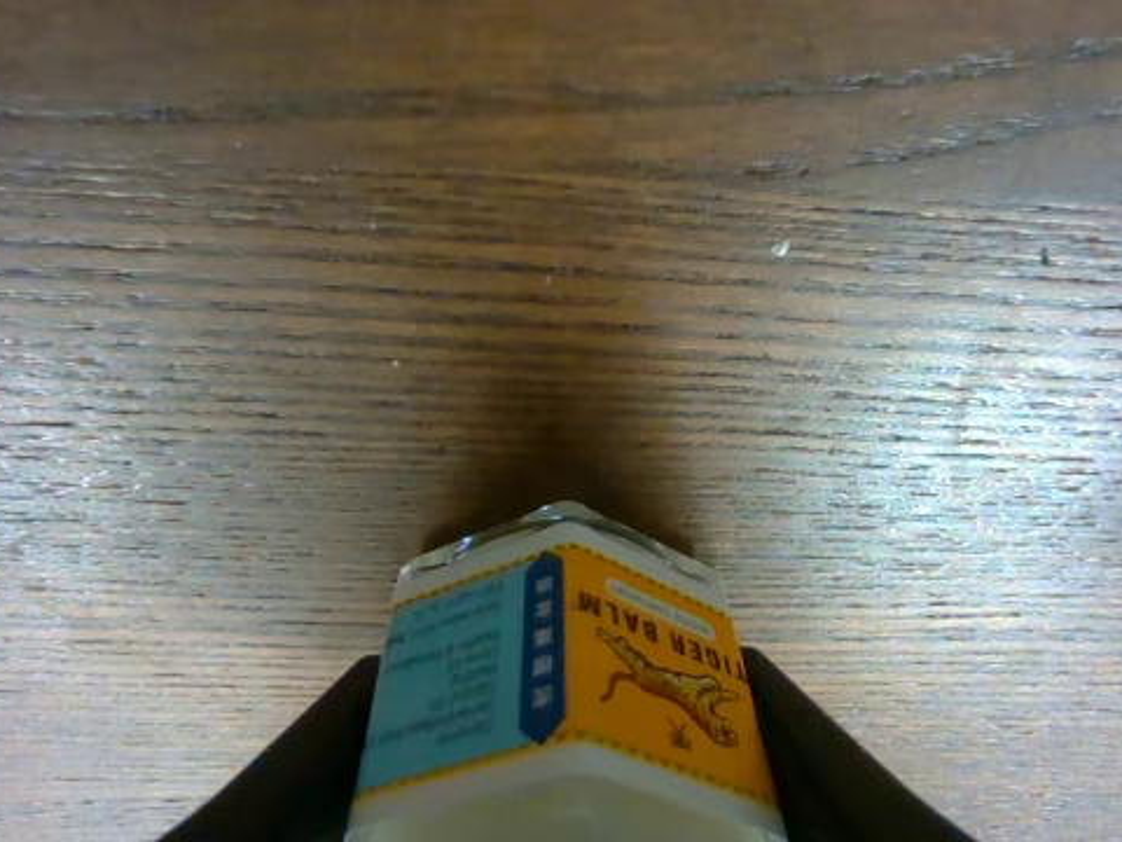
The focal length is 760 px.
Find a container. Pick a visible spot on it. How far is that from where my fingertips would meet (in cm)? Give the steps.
Where the fingertips would meet: at (560, 691), depth ≈ 9.5 cm
Container: at (562, 721), depth ≈ 6.4 cm
Forward = object depth − fingertip depth = 6.4 − 9.5 = -3.1 cm
Right of the fingertips ≈ 0.0 cm
Down from the fingertips ≈ -0.8 cm
Straight-line distance = √(forward² + right² + down²) = √((-3.1)² + 0.0² + (-0.8)²) = 3.2 cm
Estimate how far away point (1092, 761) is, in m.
0.125
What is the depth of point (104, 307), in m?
0.075
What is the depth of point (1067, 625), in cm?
10.5
